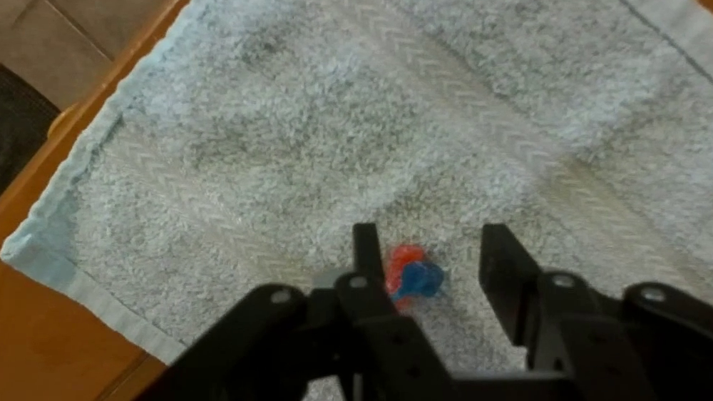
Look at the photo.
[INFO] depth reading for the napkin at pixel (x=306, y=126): 19.3 cm.
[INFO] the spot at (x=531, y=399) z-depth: 9.2 cm.
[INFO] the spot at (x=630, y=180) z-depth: 19.4 cm.
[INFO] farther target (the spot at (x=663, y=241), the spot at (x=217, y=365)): The spot at (x=663, y=241).
